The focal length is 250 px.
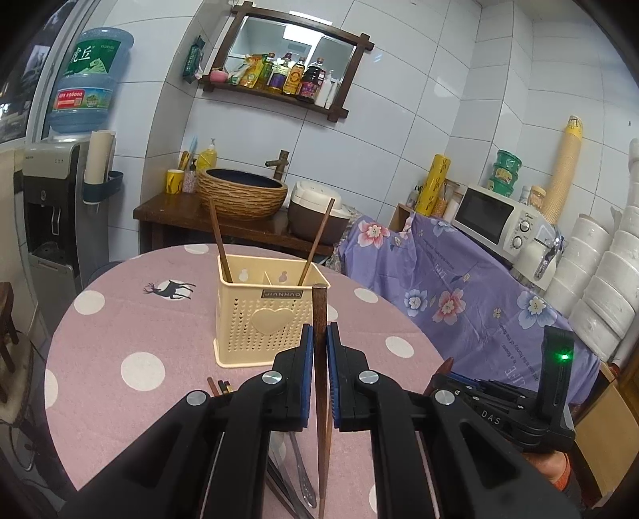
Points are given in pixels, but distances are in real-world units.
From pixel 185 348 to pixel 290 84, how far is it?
115.4 cm

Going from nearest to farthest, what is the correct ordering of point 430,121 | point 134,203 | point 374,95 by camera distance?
point 134,203
point 374,95
point 430,121

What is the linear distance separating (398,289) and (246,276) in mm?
785

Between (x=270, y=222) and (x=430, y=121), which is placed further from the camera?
(x=430, y=121)

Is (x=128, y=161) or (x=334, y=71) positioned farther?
(x=334, y=71)

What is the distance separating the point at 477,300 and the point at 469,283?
0.286 feet

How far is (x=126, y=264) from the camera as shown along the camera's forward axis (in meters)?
0.430

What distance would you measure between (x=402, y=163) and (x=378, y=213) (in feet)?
1.139

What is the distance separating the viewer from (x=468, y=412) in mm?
56

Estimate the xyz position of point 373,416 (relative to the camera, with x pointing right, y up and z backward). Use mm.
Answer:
(17, -47, -66)

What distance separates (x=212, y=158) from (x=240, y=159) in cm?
14.9

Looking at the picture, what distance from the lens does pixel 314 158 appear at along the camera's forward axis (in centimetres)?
120.7

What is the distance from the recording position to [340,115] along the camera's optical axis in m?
1.069

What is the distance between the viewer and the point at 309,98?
37.10 inches

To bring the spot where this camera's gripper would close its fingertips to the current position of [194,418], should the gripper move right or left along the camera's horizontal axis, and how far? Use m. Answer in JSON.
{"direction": "left", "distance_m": 0.037}

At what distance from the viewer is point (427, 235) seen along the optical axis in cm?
114.4

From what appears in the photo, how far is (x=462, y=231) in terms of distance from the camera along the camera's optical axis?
1048mm

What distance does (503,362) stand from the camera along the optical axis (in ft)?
1.918

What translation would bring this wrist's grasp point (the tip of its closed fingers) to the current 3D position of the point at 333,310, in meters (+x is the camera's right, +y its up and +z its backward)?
(0.031, -0.064, -0.429)

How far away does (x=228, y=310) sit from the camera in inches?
10.88

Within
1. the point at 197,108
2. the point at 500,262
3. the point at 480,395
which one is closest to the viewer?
the point at 480,395

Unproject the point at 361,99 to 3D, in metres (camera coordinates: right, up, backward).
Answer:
(0.221, 0.910, -1.081)

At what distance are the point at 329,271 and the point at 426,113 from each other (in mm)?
1208

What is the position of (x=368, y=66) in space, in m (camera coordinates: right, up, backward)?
(0.265, 1.100, -0.981)

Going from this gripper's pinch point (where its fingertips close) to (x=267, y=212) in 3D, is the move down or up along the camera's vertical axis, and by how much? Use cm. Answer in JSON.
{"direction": "up", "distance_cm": 25.1}

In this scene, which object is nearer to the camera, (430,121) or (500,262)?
(500,262)

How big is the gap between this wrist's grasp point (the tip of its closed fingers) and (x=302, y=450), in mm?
229
